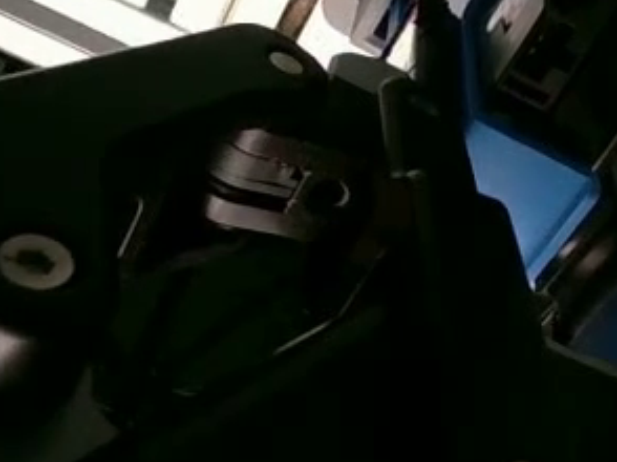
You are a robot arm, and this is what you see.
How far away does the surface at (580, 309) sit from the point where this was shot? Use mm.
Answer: 121
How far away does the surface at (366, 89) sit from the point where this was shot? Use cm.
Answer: 11.9
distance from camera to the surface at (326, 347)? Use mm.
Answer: 81
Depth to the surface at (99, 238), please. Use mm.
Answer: 76
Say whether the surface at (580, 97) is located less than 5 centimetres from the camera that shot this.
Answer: no
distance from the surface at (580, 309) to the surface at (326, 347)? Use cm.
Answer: 5.5
